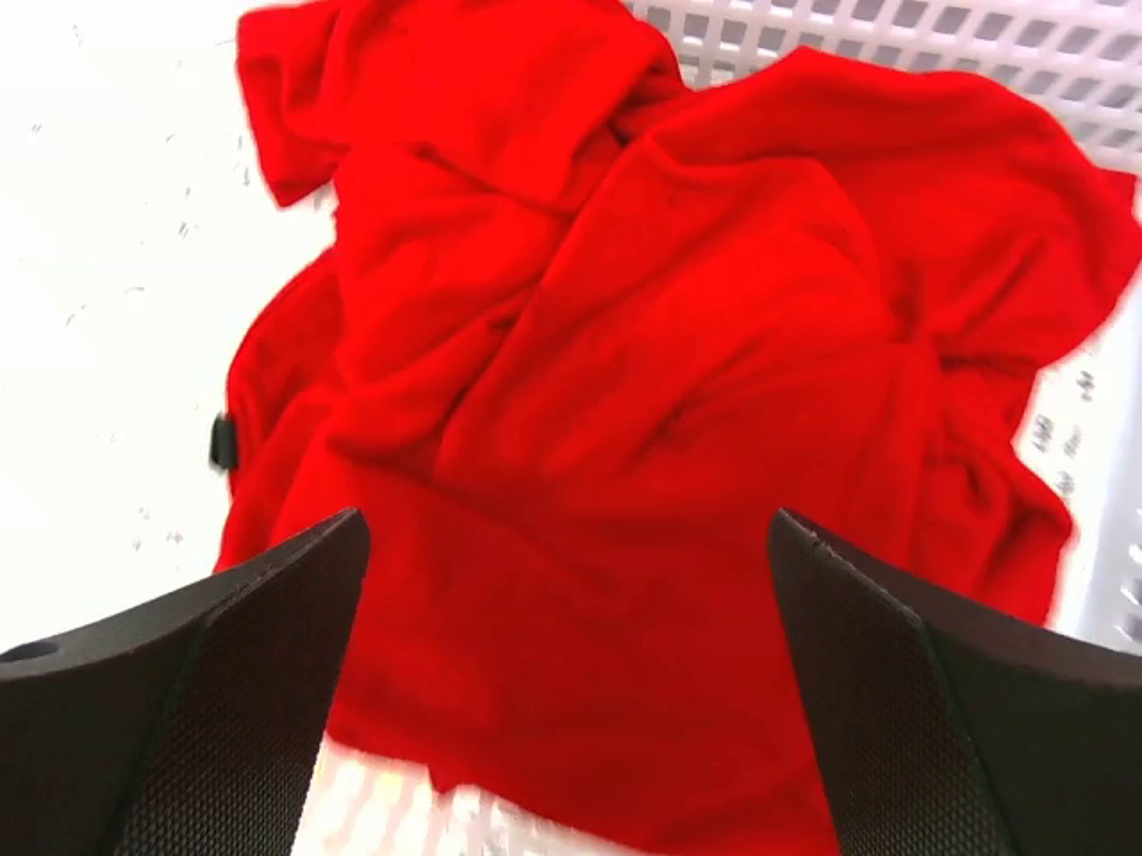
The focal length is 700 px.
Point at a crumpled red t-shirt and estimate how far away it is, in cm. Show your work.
Pixel: (678, 411)
Endpoints: (239, 428), (1017, 428)
Span in the image = 1017 − 239 = 778 px
Physical span ≈ 23.4 cm
Distance = focal length × physical span ÷ span in the image = 700 × 23.4 ÷ 778 = 21.1 cm
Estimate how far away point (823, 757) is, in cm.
11.7
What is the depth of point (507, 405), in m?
0.196
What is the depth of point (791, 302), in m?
0.195
